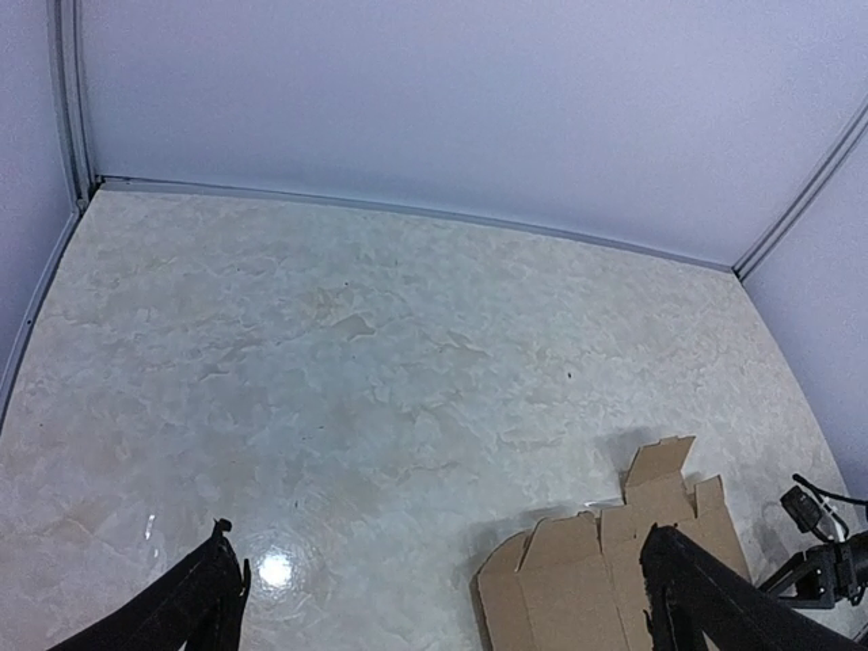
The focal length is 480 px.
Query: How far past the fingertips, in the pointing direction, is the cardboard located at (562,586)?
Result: About 16.5 centimetres along the axis.
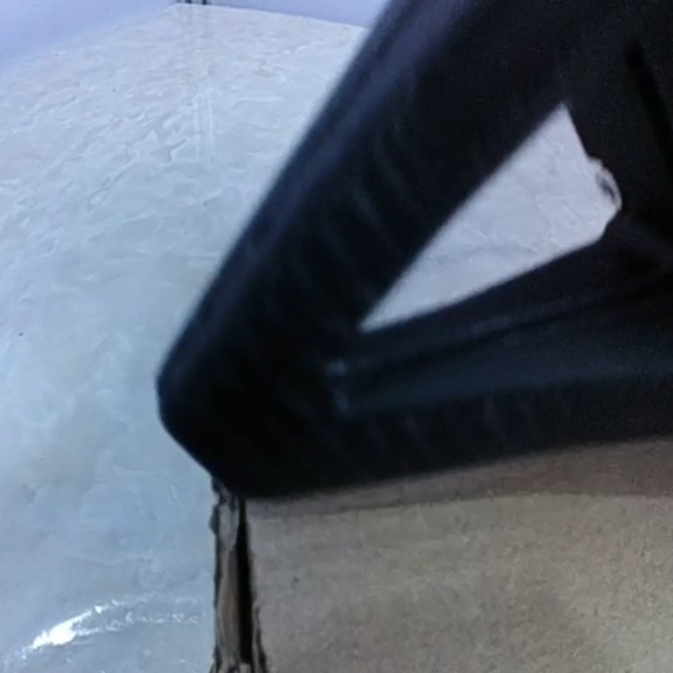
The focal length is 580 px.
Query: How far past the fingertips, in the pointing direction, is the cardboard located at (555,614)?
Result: About 3.1 centimetres along the axis.
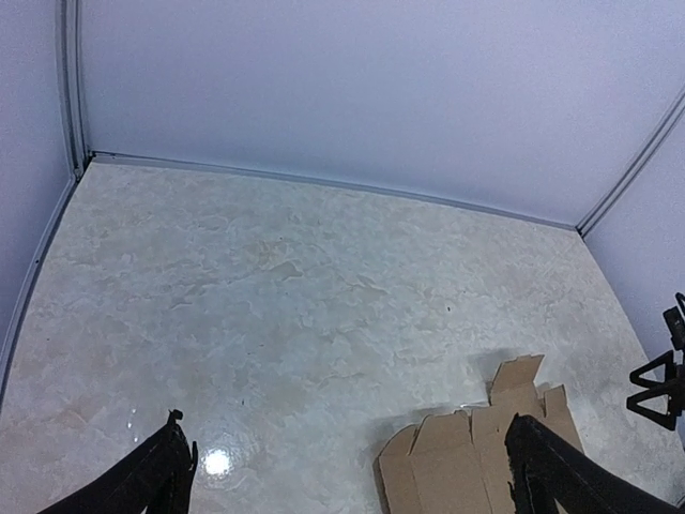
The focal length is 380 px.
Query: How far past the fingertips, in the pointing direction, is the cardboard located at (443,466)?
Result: About 17.2 centimetres along the axis.
